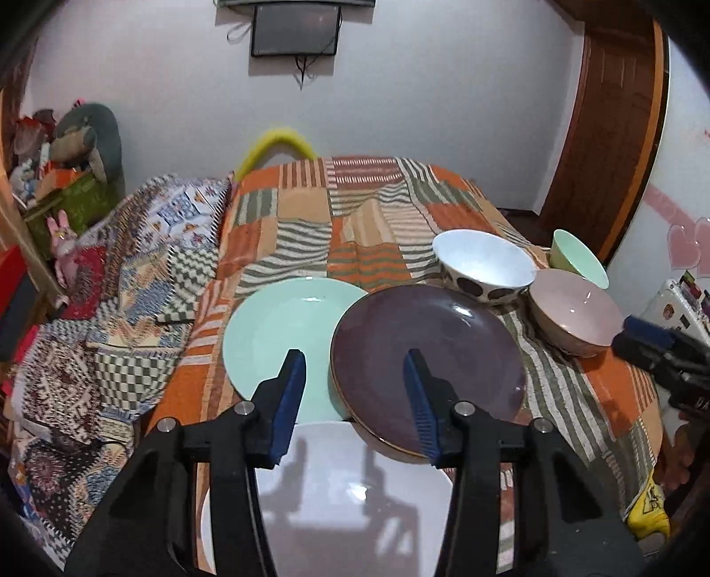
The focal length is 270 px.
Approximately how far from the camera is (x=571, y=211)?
1.62 meters

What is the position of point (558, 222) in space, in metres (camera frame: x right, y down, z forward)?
(1.696, -0.540, 1.778)

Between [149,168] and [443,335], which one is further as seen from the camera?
[149,168]

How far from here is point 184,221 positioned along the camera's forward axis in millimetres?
502

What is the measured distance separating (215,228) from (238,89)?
957 mm

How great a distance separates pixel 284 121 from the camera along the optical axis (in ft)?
3.80

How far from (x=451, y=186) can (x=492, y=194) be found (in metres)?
1.48

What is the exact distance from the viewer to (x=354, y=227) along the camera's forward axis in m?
0.48

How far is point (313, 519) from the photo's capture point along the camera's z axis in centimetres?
14.7

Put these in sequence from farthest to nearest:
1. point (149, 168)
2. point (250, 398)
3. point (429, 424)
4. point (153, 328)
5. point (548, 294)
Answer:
1. point (149, 168)
2. point (153, 328)
3. point (548, 294)
4. point (250, 398)
5. point (429, 424)

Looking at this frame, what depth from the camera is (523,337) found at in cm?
27.2

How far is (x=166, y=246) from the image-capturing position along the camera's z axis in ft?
1.47

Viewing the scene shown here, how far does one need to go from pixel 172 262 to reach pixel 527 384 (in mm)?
580

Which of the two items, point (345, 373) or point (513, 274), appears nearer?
point (345, 373)

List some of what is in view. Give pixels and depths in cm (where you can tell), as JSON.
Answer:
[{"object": "purple plate", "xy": [426, 355]}, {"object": "striped patchwork bedspread", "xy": [355, 222], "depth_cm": 49.3}, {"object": "white plate", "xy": [355, 493], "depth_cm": 16.6}, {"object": "mint plate", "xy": [284, 329], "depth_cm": 29.2}]

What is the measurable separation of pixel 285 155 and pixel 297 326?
4.115 ft

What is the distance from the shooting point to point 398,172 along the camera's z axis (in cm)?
68.5

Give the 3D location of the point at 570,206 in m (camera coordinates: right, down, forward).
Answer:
(1.721, -0.650, 1.621)
